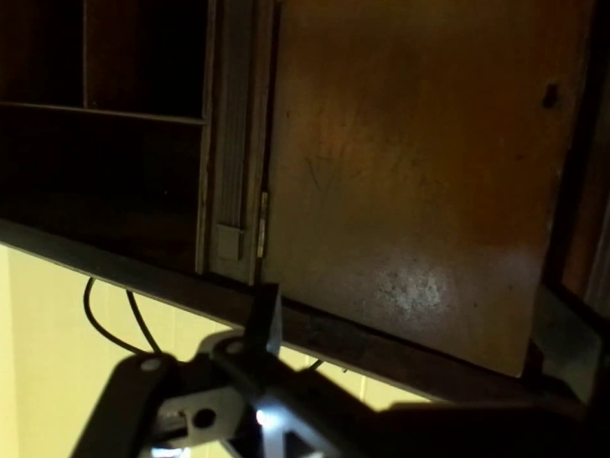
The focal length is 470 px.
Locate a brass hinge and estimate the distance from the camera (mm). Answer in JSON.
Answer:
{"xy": [262, 224], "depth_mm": 270}

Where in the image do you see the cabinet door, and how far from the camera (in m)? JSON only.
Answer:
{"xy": [422, 165], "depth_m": 0.213}

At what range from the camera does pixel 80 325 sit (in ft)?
2.83

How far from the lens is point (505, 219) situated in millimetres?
195

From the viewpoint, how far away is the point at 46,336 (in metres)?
0.92

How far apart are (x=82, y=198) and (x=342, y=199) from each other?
0.37 metres

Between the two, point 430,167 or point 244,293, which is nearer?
point 430,167

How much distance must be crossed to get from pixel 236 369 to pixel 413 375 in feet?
0.44

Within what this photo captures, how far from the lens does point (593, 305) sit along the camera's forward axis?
18.5 centimetres

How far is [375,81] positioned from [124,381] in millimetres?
172

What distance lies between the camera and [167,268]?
0.31 metres

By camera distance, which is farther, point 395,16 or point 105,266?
point 105,266

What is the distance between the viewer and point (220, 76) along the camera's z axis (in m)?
0.28

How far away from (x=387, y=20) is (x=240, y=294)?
0.17 meters

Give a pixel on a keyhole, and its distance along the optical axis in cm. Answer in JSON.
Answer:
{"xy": [550, 94], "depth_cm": 18.0}

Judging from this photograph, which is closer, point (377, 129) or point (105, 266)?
point (377, 129)

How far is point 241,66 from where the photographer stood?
0.26m

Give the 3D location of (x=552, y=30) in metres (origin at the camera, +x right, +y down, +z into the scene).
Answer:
(0.094, -0.075, 0.177)

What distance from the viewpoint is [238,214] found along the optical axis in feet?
0.91

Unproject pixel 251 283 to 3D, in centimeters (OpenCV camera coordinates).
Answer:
(-3.2, 3.2, 27.9)
